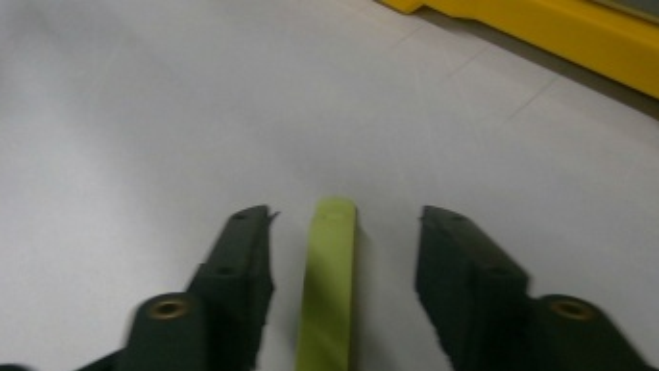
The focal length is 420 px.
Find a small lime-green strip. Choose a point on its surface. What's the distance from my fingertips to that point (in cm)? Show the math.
Where the fingertips would meet: pixel (345, 254), depth ≈ 11.2 cm
Small lime-green strip: pixel (323, 346), depth ≈ 10.7 cm
Forward = object depth - fingertip depth = 10.7 - 11.2 = -0.5 cm
Right of the fingertips ≈ -0.6 cm
Down from the fingertips ≈ 2.3 cm
Total distance = √(forward² + right² + down²) = √((-0.5)² + (-0.6)² + 2.3²) = 2.4 cm
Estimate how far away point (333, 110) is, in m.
0.162
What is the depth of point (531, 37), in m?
0.155
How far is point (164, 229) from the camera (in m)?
0.141
